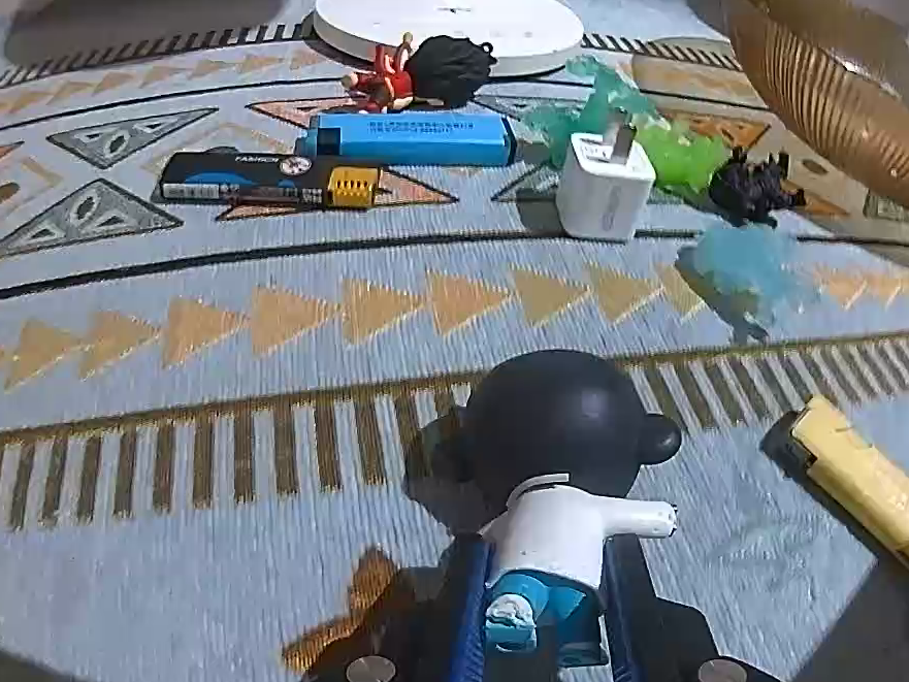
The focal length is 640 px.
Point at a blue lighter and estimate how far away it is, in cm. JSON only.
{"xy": [409, 140], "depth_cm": 22.1}
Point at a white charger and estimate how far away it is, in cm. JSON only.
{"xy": [602, 185], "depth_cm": 20.3}
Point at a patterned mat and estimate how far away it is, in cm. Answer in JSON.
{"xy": [135, 342], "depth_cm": 15.3}
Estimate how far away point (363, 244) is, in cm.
19.7
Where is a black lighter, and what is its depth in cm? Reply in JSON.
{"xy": [269, 180], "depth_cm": 19.3}
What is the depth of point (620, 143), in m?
0.21
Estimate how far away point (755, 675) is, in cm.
7.4
